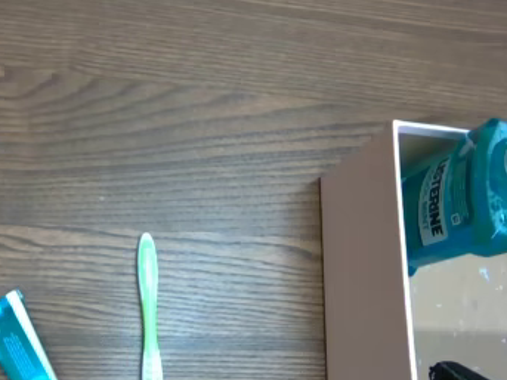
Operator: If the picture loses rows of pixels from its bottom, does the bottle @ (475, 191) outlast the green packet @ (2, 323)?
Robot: Yes
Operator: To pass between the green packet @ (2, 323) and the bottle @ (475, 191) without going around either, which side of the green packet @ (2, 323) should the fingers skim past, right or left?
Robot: Right
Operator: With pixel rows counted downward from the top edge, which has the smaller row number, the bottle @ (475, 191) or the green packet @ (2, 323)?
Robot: The bottle
